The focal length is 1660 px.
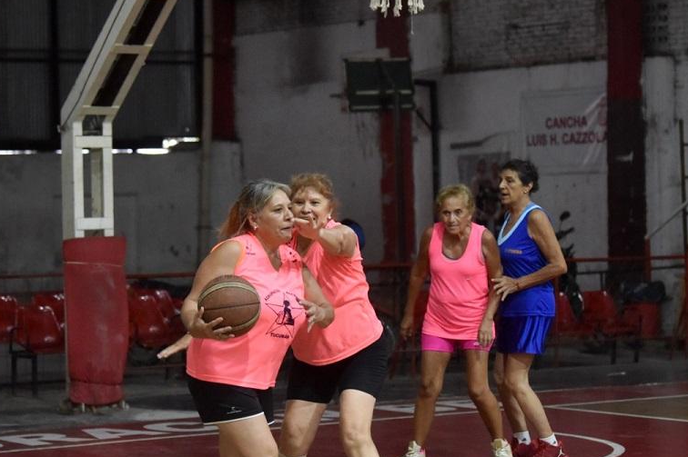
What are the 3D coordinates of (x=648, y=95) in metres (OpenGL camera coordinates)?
(4.35, 1.90, -23.93)

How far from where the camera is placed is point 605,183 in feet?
80.4

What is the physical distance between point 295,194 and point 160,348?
1056 centimetres

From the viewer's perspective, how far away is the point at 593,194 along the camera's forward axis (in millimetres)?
24725

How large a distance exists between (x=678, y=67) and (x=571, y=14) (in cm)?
197

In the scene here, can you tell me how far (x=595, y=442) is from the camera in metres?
12.8

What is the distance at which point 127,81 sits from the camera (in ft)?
48.9

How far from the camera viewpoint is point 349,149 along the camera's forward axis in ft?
95.2

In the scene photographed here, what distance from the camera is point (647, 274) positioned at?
906 inches

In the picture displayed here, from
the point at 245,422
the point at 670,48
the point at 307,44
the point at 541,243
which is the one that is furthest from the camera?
the point at 307,44

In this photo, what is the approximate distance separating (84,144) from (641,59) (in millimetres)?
11227

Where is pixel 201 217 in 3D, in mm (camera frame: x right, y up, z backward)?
(-2699, 208, -31359)

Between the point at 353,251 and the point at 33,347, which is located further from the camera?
the point at 33,347

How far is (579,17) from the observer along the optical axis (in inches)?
978

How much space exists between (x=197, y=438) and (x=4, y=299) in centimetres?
501

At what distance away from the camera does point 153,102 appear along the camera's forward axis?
30828mm

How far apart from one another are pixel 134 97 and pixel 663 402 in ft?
55.3

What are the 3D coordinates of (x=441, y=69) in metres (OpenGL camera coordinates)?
(1.59, 2.58, -27.04)

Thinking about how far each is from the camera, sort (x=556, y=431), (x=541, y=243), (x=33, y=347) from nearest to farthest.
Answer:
(x=541, y=243) < (x=556, y=431) < (x=33, y=347)

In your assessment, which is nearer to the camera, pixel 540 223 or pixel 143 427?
pixel 540 223

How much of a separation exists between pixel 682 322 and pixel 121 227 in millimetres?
12253

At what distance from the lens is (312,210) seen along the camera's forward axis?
27.3 feet

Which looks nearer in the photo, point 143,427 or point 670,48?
point 143,427
